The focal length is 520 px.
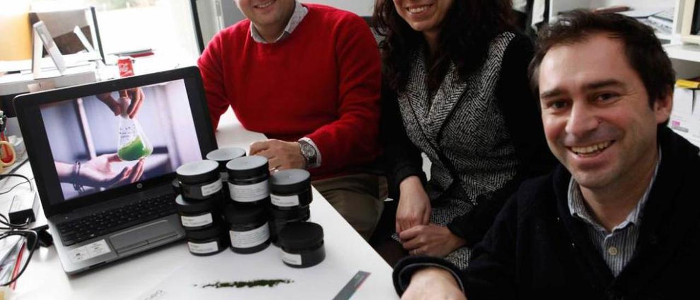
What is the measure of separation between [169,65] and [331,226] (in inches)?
66.1

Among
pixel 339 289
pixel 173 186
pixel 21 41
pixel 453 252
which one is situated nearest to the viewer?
pixel 339 289

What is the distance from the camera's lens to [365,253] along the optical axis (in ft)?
3.01

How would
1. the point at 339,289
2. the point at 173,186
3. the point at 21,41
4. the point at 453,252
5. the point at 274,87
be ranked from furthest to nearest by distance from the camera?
the point at 21,41 > the point at 274,87 > the point at 453,252 > the point at 173,186 > the point at 339,289

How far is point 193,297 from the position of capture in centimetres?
83

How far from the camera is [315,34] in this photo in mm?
1595

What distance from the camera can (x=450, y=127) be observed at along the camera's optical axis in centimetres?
128

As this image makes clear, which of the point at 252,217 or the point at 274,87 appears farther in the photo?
the point at 274,87

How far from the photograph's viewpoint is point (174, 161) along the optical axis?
1.17m

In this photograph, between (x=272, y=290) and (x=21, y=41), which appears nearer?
(x=272, y=290)

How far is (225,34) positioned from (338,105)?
0.45 metres

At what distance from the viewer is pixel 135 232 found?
1012 millimetres

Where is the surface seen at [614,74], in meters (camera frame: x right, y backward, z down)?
(0.39, -0.76, -0.11)

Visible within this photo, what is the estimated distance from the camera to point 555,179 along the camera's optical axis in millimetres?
888

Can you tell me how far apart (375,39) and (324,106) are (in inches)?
10.5

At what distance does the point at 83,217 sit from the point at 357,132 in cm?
74

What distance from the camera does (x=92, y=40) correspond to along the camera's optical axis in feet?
8.20

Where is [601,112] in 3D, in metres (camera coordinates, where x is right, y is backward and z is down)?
(0.37, -0.77, -0.06)

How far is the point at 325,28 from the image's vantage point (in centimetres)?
159

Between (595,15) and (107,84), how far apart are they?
3.05 feet

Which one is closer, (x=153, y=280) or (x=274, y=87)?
(x=153, y=280)

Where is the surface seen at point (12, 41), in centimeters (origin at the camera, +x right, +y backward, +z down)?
(-133, -204, -43)

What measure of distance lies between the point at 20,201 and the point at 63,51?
4.95ft
